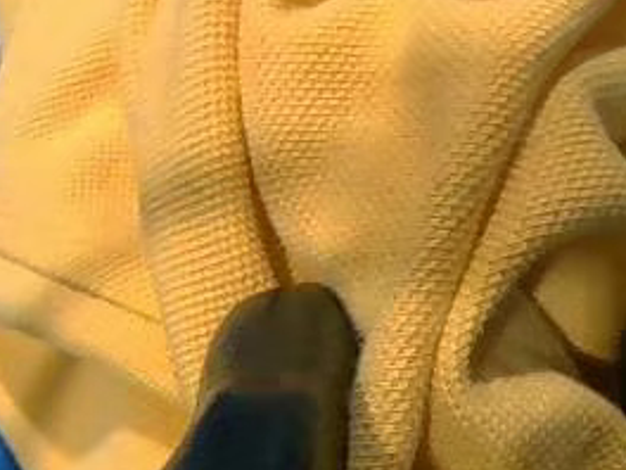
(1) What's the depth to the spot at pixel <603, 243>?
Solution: About 8.9 cm
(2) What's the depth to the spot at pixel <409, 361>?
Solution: About 8.3 cm
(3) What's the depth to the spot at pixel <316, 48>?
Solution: About 9.5 cm
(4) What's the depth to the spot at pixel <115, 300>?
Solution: About 12.3 cm
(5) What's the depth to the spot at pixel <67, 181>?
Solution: About 13.0 cm
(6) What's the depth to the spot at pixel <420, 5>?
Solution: About 9.1 cm
